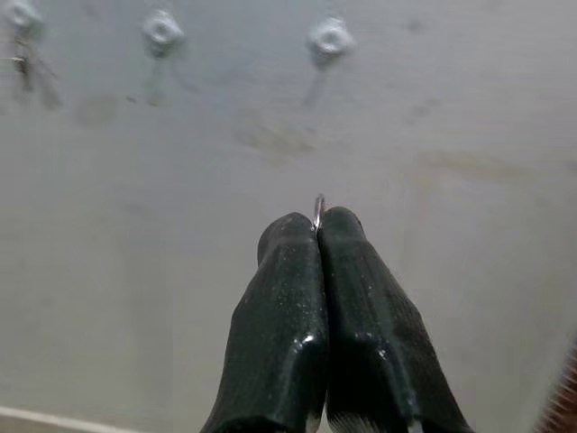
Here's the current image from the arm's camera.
### From the camera's point of view, is the surface at (174, 53) more than 90 cm away? Return a boolean.
False

### Compute the depth of the surface at (292, 225) in camera coordinates. Reply in plain English.
I'd say 8.3 cm.

### If you stretched a string from the surface at (364, 96) straight to the surface at (174, 53), how long would it be? Reply in plain English.
About 28.3 cm, straight-line.

### From the camera, how far is the surface at (316, 32)? Reply in plain English.
The surface at (316, 32) sits about 49.7 cm away.

### how far between the surface at (316, 32) and the surface at (292, 225)
Reply in plain English.
Looks like 48.1 cm.

### Camera-to-surface at (418, 72) range? Reply in plain English.
Roughly 49.6 cm.

### From where the camera is, is the surface at (364, 96) the more distant one compared to the surface at (561, 393)? Return a boolean.
False

### Quick one: depth of the surface at (442, 170)? Reply in plain English.
I'd say 53.8 cm.

